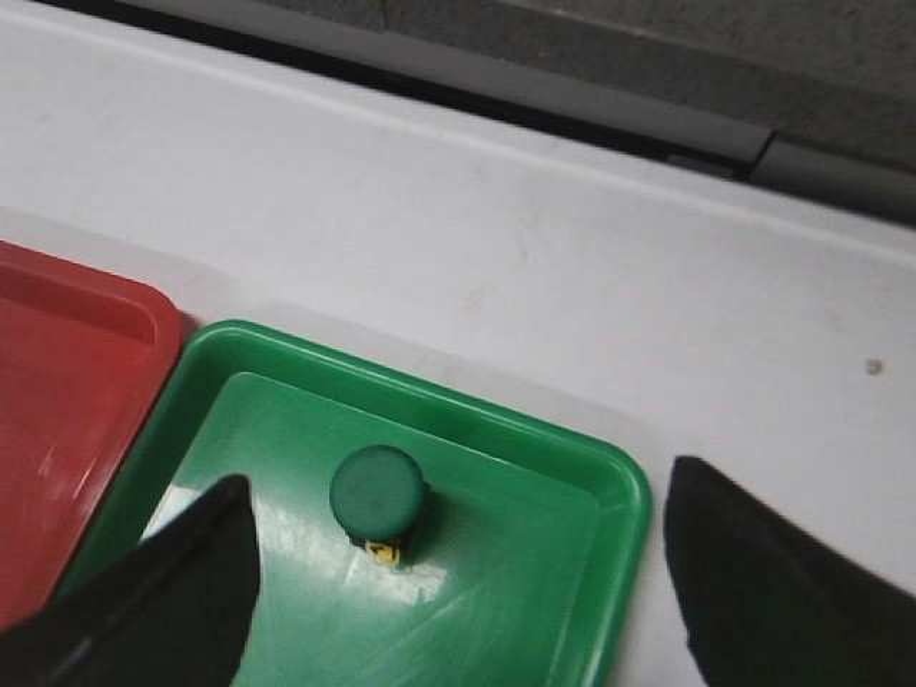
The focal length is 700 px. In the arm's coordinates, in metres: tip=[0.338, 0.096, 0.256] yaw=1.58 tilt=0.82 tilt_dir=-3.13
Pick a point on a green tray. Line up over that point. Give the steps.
Green tray: pixel (510, 594)
Going straight down, the gripper lands at: (476, 625)
Offset right in the picture: about 0.017 m
Offset up in the picture: about 0.013 m
Picture right, in the arm's axes = (cos(yaw), sin(yaw)) = (cos(1.58), sin(1.58)) = (-0.009, 1.000)
Picture up, in the arm's axes = (-sin(yaw), cos(yaw)) = (-1.000, -0.009)
Move = offset right * picture right + offset up * picture up = 0.017 * (-0.009, 1.000) + 0.013 * (-1.000, -0.009) = (-0.013, 0.017) m
Target = tip + move = (0.338, 0.096) + (-0.013, 0.017) = (0.325, 0.113) m
Length of the move = sqrt((-0.013)^2 + 0.017^2) = 0.021 m
Lined up already (within 0.02 m)? 0.021 >= 0.02, so no
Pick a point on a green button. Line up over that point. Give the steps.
Green button: pixel (377, 485)
Going straight down, the gripper lands at: (476, 625)
Offset right in the picture: about -0.038 m
Offset up in the picture: about 0.046 m
Picture right, in the arm's axes = (cos(yaw), sin(yaw)) = (cos(1.58), sin(1.58)) = (-0.009, 1.000)
Picture up, in the arm's axes = (-sin(yaw), cos(yaw)) = (-1.000, -0.009)
Move = offset right * picture right + offset up * picture up = -0.038 * (-0.009, 1.000) + 0.046 * (-1.000, -0.009) = (-0.046, -0.038) m
Target = tip + move = (0.338, 0.096) + (-0.046, -0.038) = (0.292, 0.058) m
Length of the move = sqrt((-0.046)^2 + (-0.038)^2) = 0.060 m
Lined up already (within 0.02 m)? 0.060 >= 0.02, so no
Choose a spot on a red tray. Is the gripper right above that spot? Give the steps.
Red tray: pixel (90, 337)
Going straight down, the gripper lands at: (476, 625)
Offset right in the picture: about -0.211 m
Offset up in the picture: about 0.152 m
Picture right, in the arm's axes = (cos(yaw), sin(yaw)) = (cos(1.58), sin(1.58)) = (-0.009, 1.000)
Picture up, in the arm's axes = (-sin(yaw), cos(yaw)) = (-1.000, -0.009)
Move = offset right * picture right + offset up * picture up = -0.211 * (-0.009, 1.000) + 0.152 * (-1.000, -0.009) = (-0.150, -0.212) m
Target = tip + move = (0.338, 0.096) + (-0.150, -0.212) = (0.188, -0.116) m
Length of the move = sqrt((-0.150)^2 + (-0.212)^2) = 0.260 m
Lined up (within 0.02 m)? 0.260 >= 0.02, so no
